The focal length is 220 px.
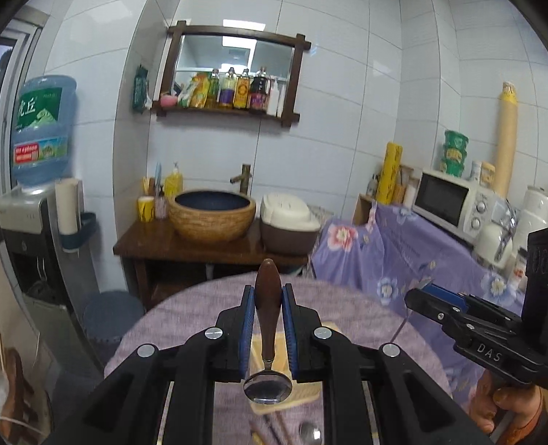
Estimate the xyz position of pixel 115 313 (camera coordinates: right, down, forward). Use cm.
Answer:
(-64.1, 36.3, 67.9)

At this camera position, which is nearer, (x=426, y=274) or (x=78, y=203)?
(x=78, y=203)

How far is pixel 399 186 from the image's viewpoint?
113.7 centimetres

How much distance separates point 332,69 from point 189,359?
1411 mm

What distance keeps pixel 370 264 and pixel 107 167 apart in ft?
3.852

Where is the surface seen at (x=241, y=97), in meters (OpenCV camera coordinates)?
(-0.152, -0.608, 0.953)

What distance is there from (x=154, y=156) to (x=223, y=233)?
63.2 centimetres

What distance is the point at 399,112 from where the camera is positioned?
1.194 metres

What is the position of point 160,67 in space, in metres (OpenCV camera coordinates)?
(-0.586, -0.829, 0.850)

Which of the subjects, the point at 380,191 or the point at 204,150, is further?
the point at 380,191

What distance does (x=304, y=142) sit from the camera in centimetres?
118.2

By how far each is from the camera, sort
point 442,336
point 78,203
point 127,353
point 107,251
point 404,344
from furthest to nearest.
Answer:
point 107,251, point 442,336, point 78,203, point 404,344, point 127,353

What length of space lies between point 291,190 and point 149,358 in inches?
48.93

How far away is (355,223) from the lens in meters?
1.403

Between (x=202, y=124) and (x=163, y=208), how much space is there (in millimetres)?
475

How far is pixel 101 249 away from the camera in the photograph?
0.744 metres

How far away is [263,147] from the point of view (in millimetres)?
1148

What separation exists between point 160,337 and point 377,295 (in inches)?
36.85

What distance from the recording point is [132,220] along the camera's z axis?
896 mm

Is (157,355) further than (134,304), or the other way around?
(134,304)

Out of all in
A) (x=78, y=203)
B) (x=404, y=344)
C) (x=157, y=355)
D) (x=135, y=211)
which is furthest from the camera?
(x=135, y=211)

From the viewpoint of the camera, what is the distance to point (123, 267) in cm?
79.6

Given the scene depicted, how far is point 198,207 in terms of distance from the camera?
1.013 metres
